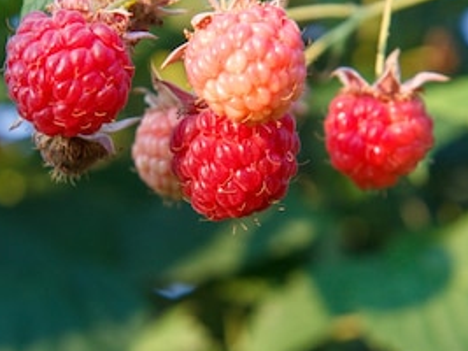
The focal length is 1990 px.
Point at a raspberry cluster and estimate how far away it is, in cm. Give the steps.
Position in the image: (218, 109)
Edge pixels: (7, 60), (432, 144)
Size in the image = √((432 - 7)² + (144 - 60)²) = 433 px
True size ≈ 7.2 cm
Depth = focal length × true size / size in the image = 1990 × 7.2 / 433 = 33.1 cm
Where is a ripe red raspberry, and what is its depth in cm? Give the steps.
Position in the image: (379, 125)
Edge pixels: (358, 185), (398, 53)
Size in the image = √((398 - 358)² + (185 - 53)²) = 138 px
True size ≈ 2.5 cm
Depth = focal length × true size / size in the image = 1990 × 2.5 / 138 = 36.1 cm
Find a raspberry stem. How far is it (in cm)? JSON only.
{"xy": [388, 7], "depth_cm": 34.7}
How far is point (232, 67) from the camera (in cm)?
32.0
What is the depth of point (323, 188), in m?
0.642
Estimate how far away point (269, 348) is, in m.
0.584
